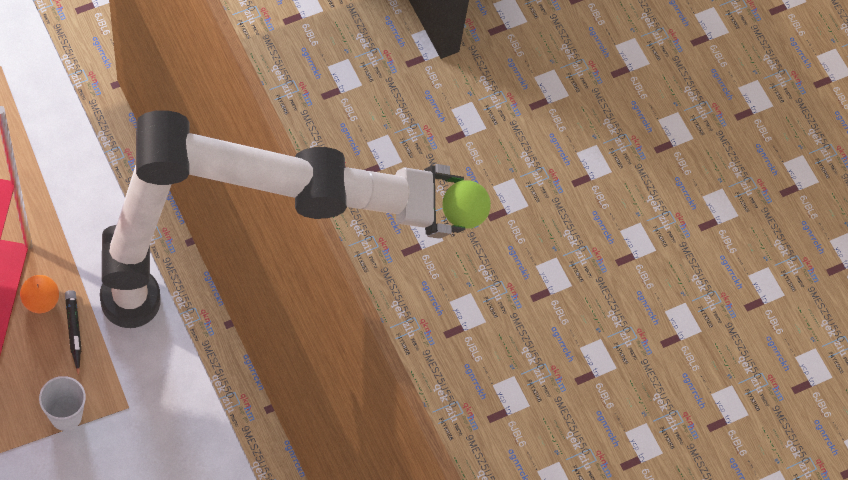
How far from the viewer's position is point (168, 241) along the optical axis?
4499mm

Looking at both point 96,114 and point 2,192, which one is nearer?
point 2,192

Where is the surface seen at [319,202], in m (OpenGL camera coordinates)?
(-0.148, 0.053, -3.058)

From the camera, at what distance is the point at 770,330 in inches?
178.08

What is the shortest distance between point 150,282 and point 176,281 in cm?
100.2

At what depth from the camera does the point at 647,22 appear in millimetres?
4812

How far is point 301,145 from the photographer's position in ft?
15.146

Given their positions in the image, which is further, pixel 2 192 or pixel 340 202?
pixel 2 192

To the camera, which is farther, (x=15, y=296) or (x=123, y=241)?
(x=15, y=296)

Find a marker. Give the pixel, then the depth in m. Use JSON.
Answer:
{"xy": [73, 327], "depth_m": 3.439}

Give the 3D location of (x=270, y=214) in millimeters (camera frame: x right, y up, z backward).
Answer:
(-257, 43, -3624)

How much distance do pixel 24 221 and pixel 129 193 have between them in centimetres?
36.8

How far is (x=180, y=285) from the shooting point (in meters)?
4.460

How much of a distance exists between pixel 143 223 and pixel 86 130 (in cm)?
50.4

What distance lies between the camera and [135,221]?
124.06 inches

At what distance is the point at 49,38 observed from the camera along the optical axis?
3673 millimetres

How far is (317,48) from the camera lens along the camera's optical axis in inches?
185.74

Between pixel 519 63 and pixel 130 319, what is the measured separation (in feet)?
5.111
